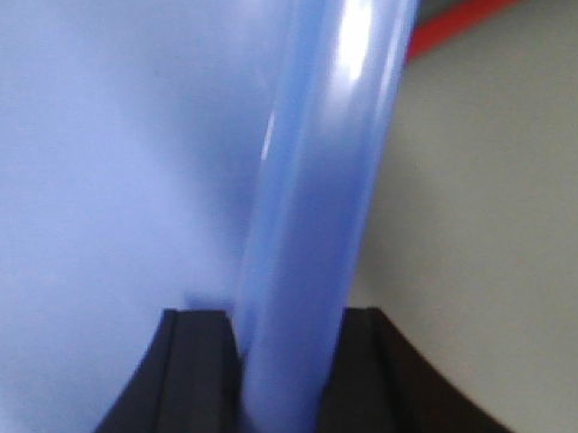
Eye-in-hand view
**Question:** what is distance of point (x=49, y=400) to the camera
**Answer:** 165 mm

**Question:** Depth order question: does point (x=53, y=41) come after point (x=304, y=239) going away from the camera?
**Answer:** Yes

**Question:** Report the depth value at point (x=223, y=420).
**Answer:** 81 mm

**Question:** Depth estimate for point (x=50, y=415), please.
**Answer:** 166 mm

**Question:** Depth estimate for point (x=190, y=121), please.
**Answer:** 154 mm

